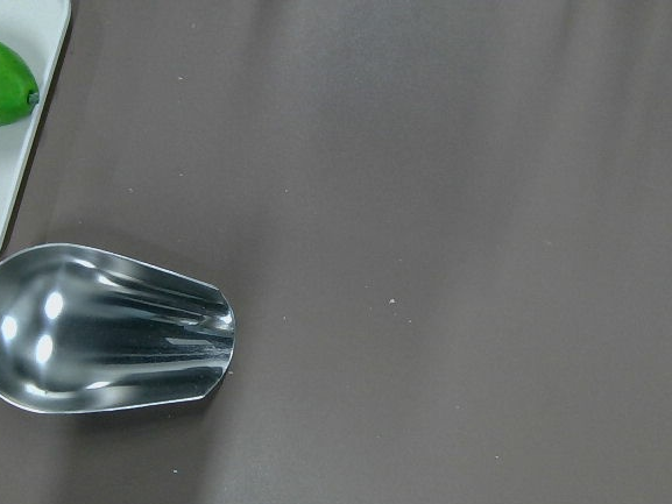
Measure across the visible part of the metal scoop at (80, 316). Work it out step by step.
Real size ≈ 10.1 cm
Opposite edges: (80, 246), (80, 412)
Size in the image = 412 - 246 = 166 px
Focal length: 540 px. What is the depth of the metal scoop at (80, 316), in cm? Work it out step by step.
Depth = focal length · real size / size in the image = 540 · 10.1 / 166 = 32.9 cm
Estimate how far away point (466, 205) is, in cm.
35.3
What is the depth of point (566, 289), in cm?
35.2
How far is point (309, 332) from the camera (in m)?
0.35
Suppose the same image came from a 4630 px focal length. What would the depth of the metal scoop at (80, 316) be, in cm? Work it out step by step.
Depth = focal length · real size / size in the image = 4630 · 10.1 / 166 = 281.7 cm
